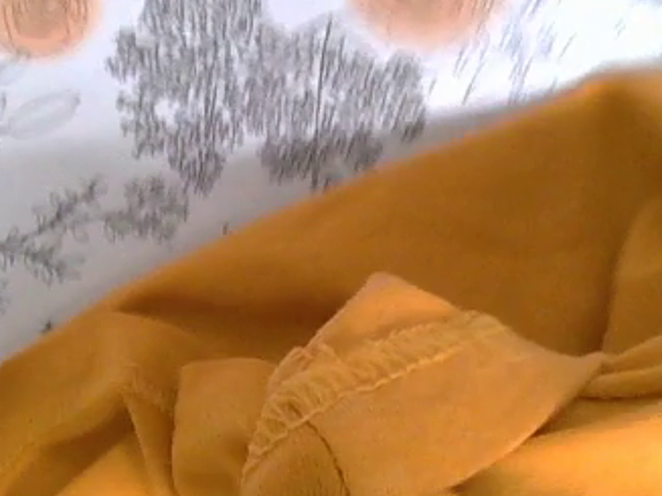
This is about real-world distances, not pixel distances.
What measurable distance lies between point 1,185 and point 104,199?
28 millimetres

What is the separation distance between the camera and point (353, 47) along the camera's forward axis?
216 mm

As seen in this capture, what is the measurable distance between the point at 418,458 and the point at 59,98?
14.8 cm

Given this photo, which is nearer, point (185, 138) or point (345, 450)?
point (345, 450)

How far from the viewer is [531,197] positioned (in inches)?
7.99

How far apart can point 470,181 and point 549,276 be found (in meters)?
0.030

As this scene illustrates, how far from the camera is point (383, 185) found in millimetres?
198

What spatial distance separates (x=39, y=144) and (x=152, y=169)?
0.031 m

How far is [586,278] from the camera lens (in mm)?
198

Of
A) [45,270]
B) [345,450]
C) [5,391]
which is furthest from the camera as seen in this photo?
[45,270]

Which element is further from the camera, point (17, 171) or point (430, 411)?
point (17, 171)

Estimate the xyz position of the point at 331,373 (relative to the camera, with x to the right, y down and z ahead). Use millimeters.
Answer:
(0, 17, 105)

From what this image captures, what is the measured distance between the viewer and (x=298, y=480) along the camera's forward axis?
0.312 feet

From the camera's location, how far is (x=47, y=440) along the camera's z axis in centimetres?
16.7

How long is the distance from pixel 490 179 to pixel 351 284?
4.6cm

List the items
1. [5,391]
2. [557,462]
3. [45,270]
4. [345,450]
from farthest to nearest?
[45,270]
[5,391]
[557,462]
[345,450]

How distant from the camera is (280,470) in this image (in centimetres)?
9.4

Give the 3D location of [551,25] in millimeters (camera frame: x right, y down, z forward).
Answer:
(59, -60, 222)

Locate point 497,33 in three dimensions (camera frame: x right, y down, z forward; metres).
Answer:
(0.044, -0.058, 0.220)

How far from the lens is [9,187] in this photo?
0.202 m

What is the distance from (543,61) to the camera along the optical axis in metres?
0.220

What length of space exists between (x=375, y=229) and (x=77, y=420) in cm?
8.2

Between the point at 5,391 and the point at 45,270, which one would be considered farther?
the point at 45,270
